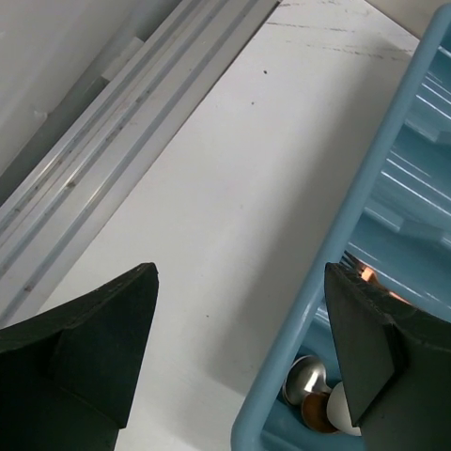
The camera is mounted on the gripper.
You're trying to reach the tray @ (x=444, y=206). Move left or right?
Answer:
right
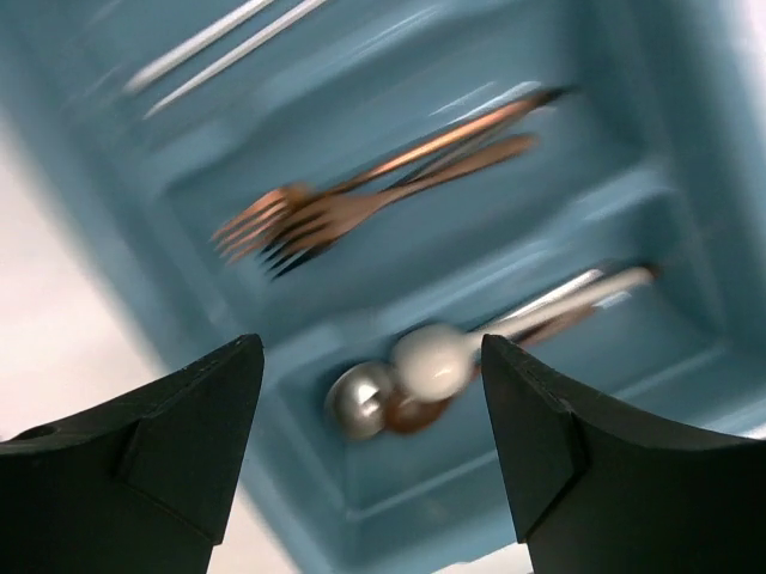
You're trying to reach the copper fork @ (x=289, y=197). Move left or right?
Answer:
left
